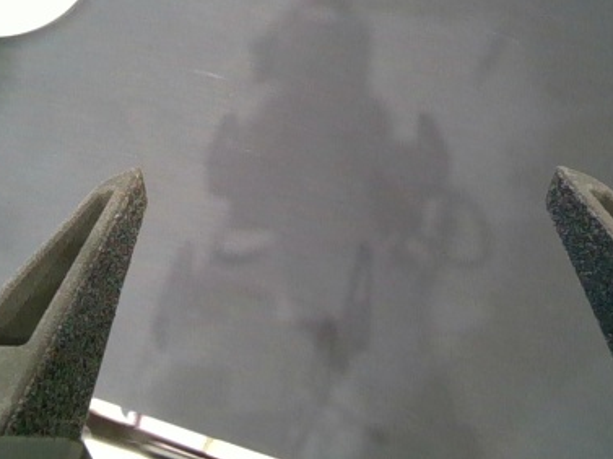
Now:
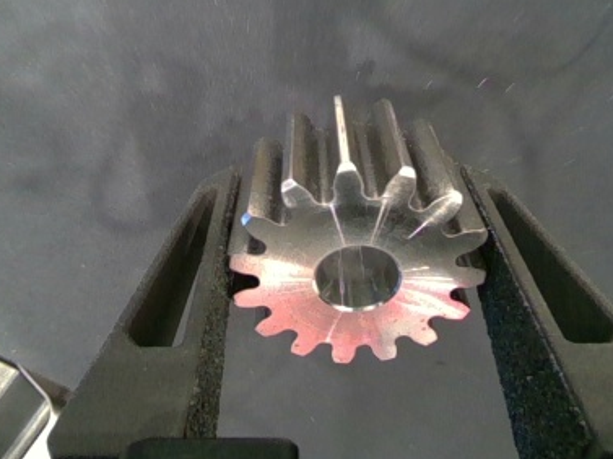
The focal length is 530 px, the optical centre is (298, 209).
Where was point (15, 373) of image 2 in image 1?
hidden
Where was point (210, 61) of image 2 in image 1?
[62, 141]
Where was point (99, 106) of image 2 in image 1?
[18, 186]
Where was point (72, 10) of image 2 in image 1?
out of view
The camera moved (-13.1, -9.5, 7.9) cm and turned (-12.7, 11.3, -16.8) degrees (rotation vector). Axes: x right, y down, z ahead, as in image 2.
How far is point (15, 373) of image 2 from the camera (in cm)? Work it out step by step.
Same point in image 1: hidden, so can't triangulate
Estimated depth ≈ 32.3 cm
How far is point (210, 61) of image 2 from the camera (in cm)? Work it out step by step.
Same point in image 1: (62, 141)
Lens distortion: small
Without the rotation = (62, 141) rotated by (12.7, -11.3, 16.8) degrees = (-44, -97)
Parallax in x = -44 − 210 = -254 px
Pixels from centre = -44 − 298 = -342 px
Depth = (focal length × move right − pixels from centre × move ahead) ÷ parallax = (530 × (-13.1) − (-342) × 7.9) ÷ (-254) = (-6943 − (-2701.8)) ÷ (-254) = -4241.2 ÷ (-254) = 16.7 cm
